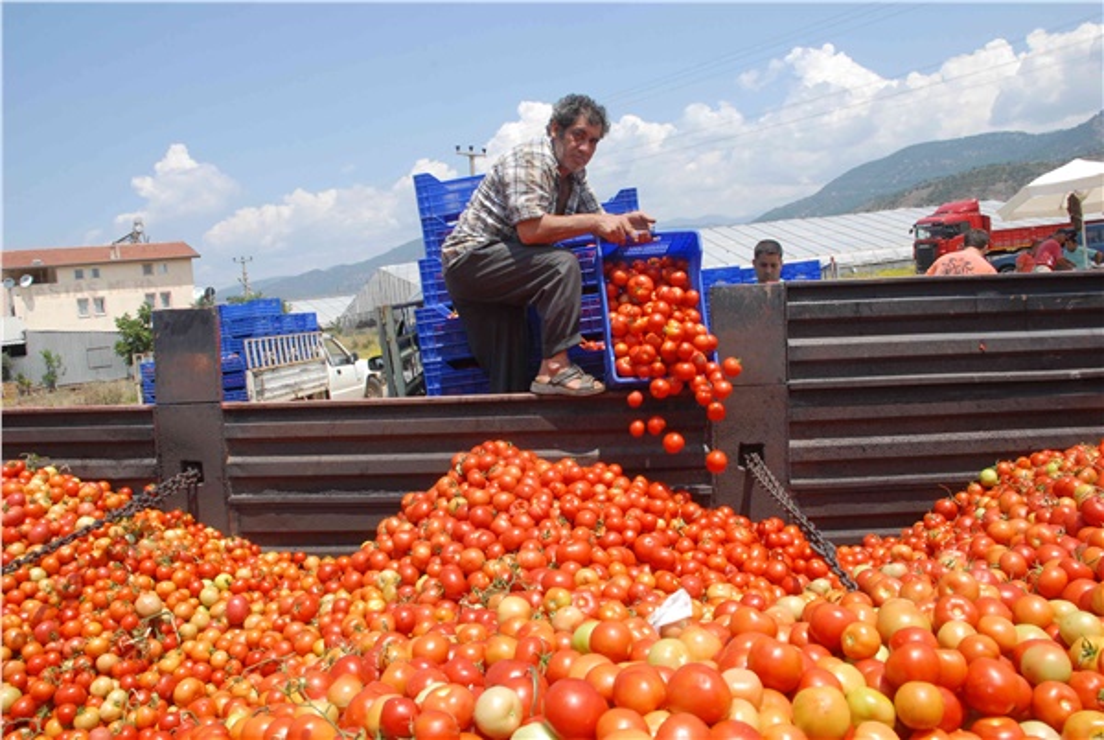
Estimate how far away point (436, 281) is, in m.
5.375
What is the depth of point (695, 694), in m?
1.808
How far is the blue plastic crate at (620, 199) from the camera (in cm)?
565.2
